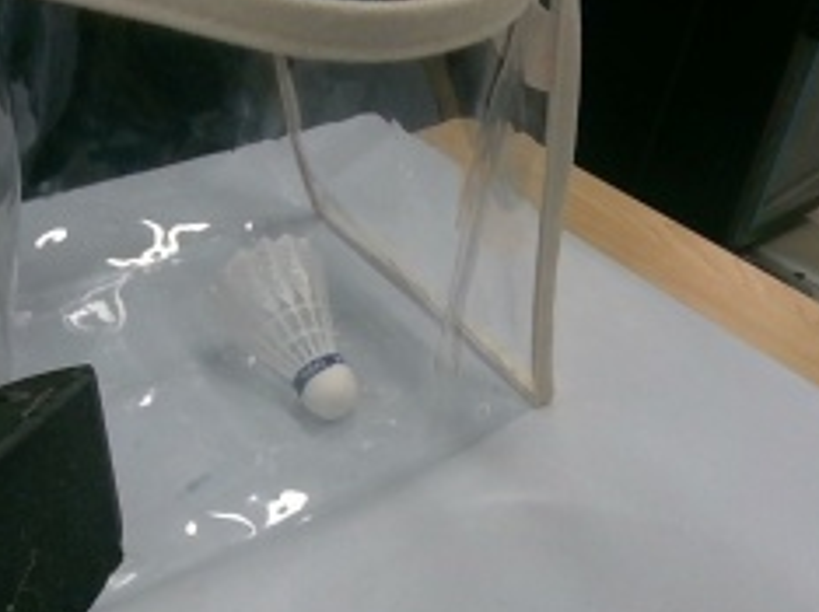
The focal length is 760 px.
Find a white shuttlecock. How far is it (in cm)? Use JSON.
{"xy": [292, 330], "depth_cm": 33.6}
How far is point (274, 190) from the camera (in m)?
0.478
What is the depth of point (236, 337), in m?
0.382
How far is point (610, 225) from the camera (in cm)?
51.9
